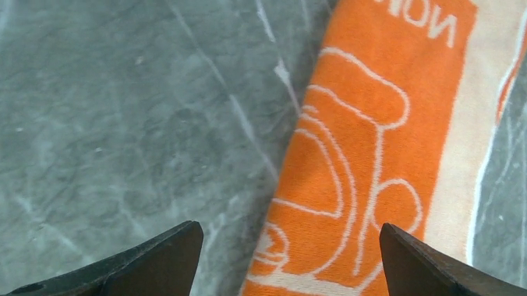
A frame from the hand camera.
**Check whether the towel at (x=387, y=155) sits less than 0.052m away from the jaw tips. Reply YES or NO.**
NO

